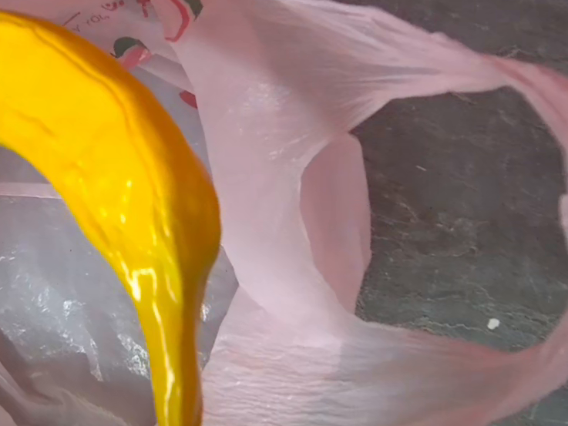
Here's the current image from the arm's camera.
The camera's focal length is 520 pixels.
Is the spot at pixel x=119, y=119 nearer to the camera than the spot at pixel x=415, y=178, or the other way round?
The spot at pixel x=119, y=119.
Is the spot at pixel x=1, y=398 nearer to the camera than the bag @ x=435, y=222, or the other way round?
The spot at pixel x=1, y=398.
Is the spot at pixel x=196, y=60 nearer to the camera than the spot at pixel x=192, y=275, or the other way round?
The spot at pixel x=192, y=275.
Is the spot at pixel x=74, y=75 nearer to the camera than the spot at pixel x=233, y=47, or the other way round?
The spot at pixel x=74, y=75.
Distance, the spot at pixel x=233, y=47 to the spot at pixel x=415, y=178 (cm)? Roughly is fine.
18 cm.
